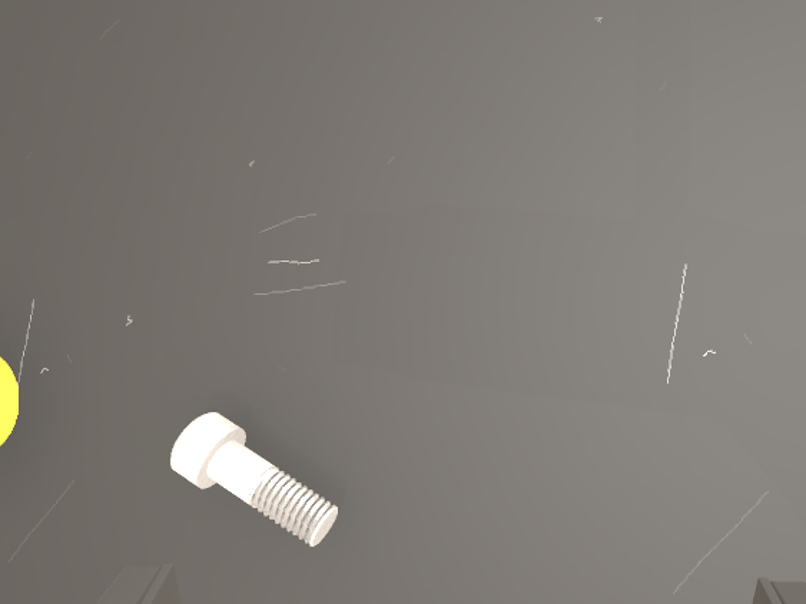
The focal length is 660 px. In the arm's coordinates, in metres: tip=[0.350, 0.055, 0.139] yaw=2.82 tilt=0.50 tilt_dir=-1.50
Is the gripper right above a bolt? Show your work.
Bolt: at (249, 477)
Where the gripper would land: (529, 484)
Gap right in the picture ≈ -0.096 m
Gap up in the picture ≈ 0.000 m
Picture right, in the arm's axes = (cos(yaw), sin(yaw)) = (cos(2.82), sin(2.82)) = (-0.949, 0.316)
Picture up, in the arm's axes = (-sin(yaw), cos(yaw)) = (-0.316, -0.949)
Move = gap right · picture right + gap up · picture up = -0.096 · (-0.949, 0.316) + 0.000 · (-0.316, -0.949) = (0.091, -0.030) m
New position = tip + move = (0.350, 0.055) + (0.091, -0.030) = (0.441, 0.025) m
Distance to move = √(0.091² + (-0.030)²) = 0.096 m
Lined up (within 0.02 m)? 0.096 ≥ 0.02, so no
